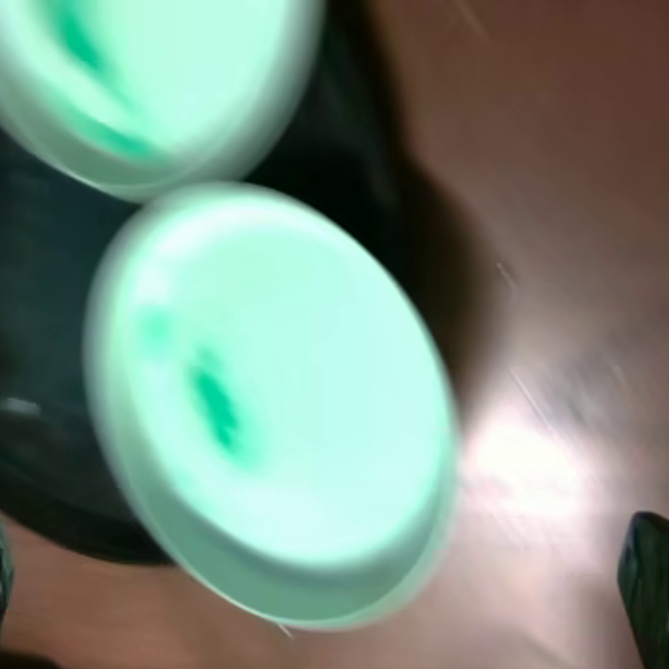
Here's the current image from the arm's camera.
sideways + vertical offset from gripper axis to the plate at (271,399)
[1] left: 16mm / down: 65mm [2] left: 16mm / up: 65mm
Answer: 1
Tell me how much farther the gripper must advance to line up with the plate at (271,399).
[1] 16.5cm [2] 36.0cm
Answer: 1
